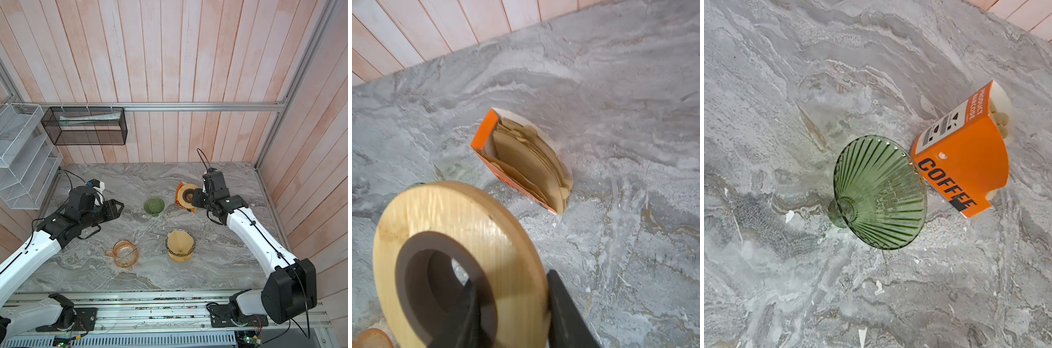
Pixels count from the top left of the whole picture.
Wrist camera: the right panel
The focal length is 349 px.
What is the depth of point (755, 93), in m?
0.355
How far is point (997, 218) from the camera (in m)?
0.493
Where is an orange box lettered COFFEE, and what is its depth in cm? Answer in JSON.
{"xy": [963, 161], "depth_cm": 39.3}
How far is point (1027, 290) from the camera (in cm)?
48.5
